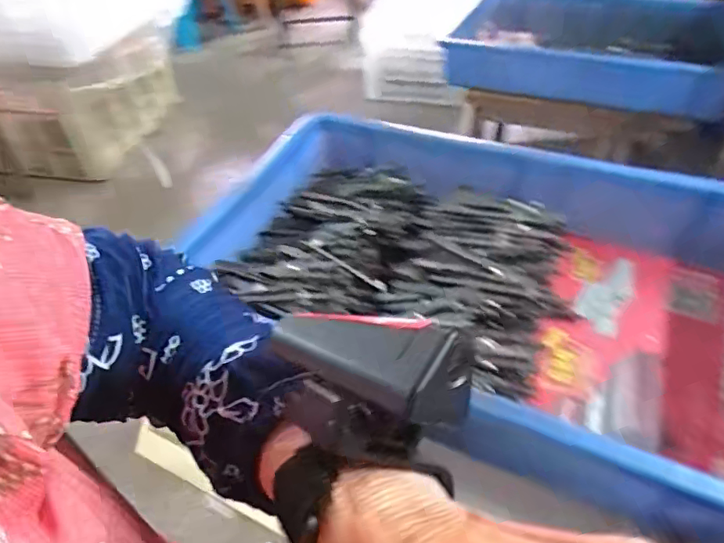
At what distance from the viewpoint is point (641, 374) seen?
1.323 ft

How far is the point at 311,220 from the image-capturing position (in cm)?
49.8

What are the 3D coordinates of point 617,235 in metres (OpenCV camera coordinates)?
(0.226, -0.031, 0.506)

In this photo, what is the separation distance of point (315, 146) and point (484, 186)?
0.169m

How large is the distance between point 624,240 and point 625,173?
61 mm

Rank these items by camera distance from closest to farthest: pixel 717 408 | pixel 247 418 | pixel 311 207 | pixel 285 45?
pixel 247 418 → pixel 717 408 → pixel 311 207 → pixel 285 45

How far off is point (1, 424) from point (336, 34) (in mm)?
2385

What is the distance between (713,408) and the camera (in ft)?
1.274

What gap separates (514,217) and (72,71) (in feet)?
4.228

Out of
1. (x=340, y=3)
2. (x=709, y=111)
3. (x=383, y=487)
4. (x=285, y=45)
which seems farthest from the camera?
(x=340, y=3)

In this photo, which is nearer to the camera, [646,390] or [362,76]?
[646,390]

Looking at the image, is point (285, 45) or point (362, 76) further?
point (285, 45)

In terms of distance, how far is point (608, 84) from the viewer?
2.745ft

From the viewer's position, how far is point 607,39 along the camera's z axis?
3.263ft

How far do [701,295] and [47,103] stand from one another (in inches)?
61.67

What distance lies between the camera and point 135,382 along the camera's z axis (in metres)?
0.260

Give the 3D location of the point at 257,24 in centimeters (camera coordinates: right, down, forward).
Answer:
(-49.0, -112.5, 254.6)

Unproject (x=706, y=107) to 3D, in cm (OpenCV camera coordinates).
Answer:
(48.0, -22.8, 82.0)

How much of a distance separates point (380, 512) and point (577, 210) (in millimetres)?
413

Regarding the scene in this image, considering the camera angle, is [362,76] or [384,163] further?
[362,76]

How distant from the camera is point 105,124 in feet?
4.972

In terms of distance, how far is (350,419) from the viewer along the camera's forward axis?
16.4 cm

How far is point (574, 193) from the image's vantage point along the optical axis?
501 mm
